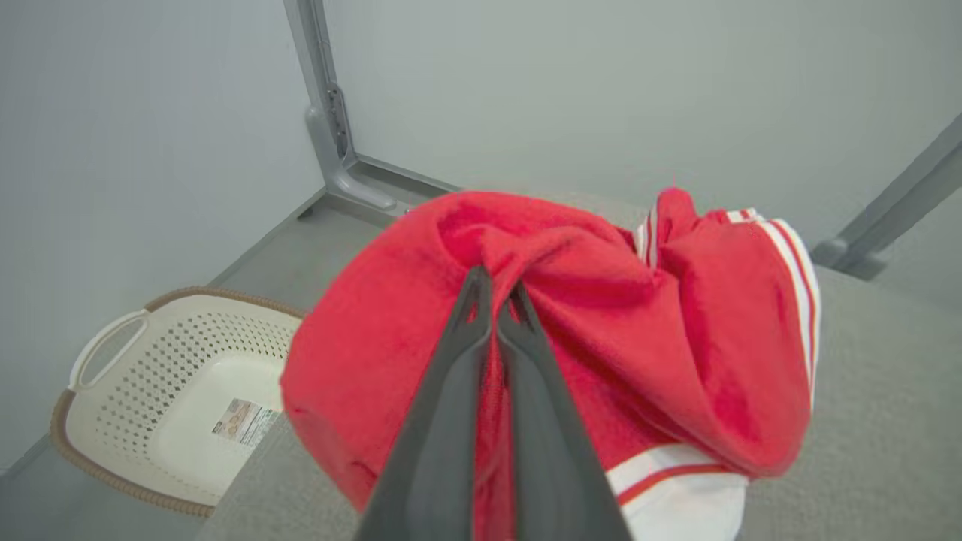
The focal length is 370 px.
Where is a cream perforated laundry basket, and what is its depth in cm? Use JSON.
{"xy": [161, 421], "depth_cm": 49.1}
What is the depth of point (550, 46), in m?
0.555
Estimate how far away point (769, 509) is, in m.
0.189
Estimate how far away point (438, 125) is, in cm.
73.0
